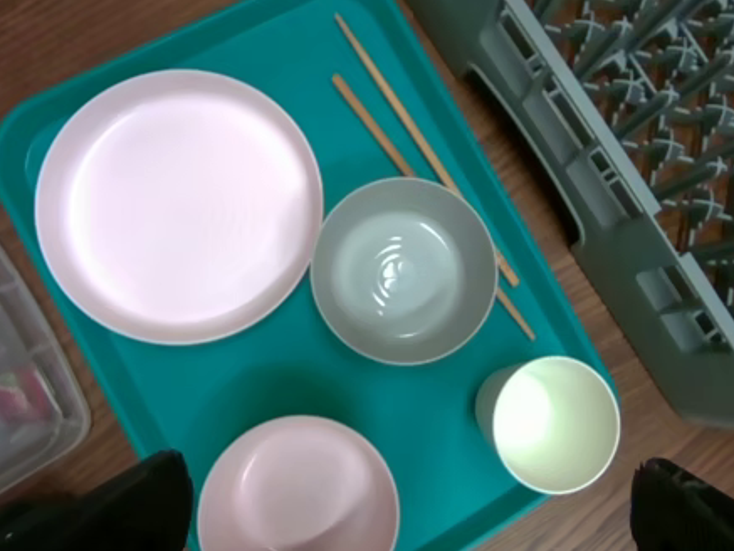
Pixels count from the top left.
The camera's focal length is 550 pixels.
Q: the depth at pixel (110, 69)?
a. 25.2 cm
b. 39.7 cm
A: b
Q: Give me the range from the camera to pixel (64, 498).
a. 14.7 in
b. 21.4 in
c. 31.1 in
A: a
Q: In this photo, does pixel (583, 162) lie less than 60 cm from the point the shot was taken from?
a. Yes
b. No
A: a
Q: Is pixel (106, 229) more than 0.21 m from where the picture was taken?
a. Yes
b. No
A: a
